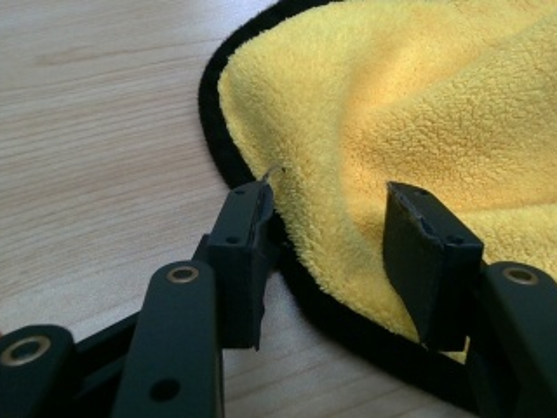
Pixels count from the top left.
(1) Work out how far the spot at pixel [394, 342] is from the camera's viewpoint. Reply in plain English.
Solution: The spot at pixel [394, 342] sits 9.0 cm from the camera.
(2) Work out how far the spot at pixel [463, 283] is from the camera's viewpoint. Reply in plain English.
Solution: The spot at pixel [463, 283] sits 7.0 cm from the camera.
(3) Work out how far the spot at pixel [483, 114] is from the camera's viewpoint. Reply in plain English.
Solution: The spot at pixel [483, 114] sits 10.1 cm from the camera.
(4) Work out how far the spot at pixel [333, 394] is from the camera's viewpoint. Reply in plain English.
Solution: The spot at pixel [333, 394] sits 9.4 cm from the camera.
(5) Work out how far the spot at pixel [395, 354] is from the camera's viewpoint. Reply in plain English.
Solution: The spot at pixel [395, 354] sits 9.3 cm from the camera.
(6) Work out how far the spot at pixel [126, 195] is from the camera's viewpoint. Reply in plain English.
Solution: The spot at pixel [126, 195] sits 12.0 cm from the camera.
